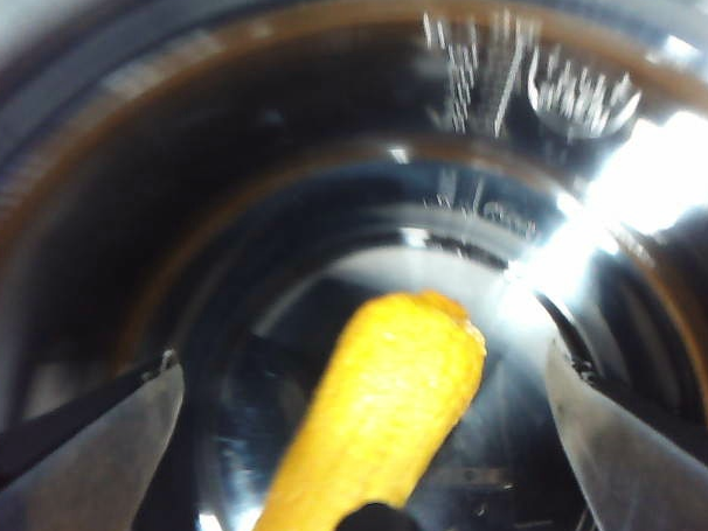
* **nearer item, the spot at (275,182) vs the corn at (382,407):** the corn at (382,407)
* **camera-to-spot at (687,447) distance:** 6.9 cm
* **the spot at (695,162) depth:** 13.6 cm
